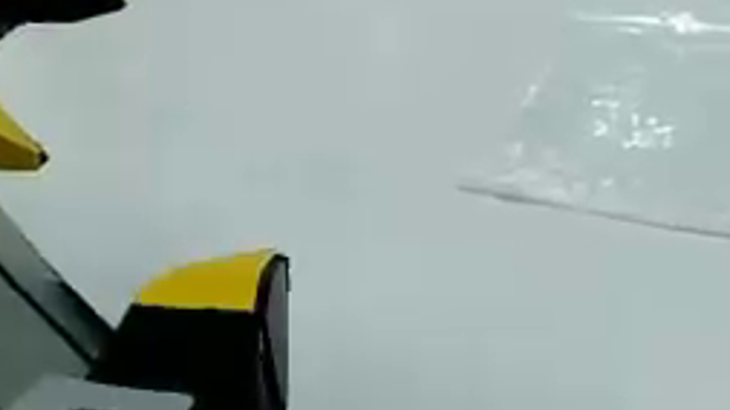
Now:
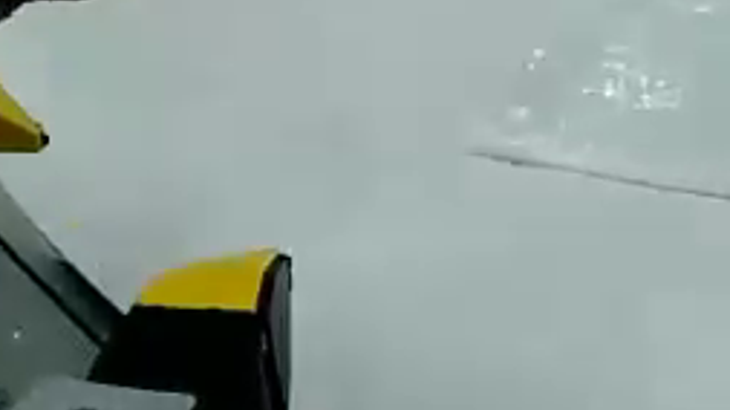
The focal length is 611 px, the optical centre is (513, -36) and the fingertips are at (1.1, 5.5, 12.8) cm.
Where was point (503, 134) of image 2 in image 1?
[495, 170]
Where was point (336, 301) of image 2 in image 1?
[329, 333]
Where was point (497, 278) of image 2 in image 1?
[487, 310]
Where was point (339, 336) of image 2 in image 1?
[330, 365]
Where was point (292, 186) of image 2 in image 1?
[283, 216]
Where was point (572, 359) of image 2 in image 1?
[561, 389]
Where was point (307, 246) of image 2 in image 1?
[305, 257]
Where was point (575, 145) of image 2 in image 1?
[567, 182]
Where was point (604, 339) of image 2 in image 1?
[593, 370]
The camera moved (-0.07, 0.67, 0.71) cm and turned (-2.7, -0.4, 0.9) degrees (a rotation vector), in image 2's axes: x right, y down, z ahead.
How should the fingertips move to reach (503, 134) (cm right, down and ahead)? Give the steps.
In image 1: (495, 170)
Lens distortion: small
With the camera's turn undone = (495, 170) rotated by (2.7, 0.4, -0.9) degrees = (502, 139)
Shift in y = 139 - 134 = 5 px, too small to triangulate
Depth by eye ≈ 34.9 cm
Right of the camera ≈ -0.5 cm
Down from the camera ≈ 10.0 cm
Offset = (right, down, depth) - fingertips = (-0.5, 10.0, 34.9) - (1.1, 5.5, 12.8) = (-1.6, 4.5, 22.1) cm
Between the fingers? no
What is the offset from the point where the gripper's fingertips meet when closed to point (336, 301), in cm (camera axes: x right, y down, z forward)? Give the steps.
In image 1: (329, 333)
Lens distortion: too large to triangulate
Depth by eye ≈ 25.4 cm
Right of the camera ≈ -8.6 cm
Down from the camera ≈ 16.3 cm
Offset = (right, down, depth) - fingertips = (-8.6, 16.3, 25.4) - (1.1, 5.5, 12.8) = (-9.7, 10.8, 12.6) cm
Between the fingers? no
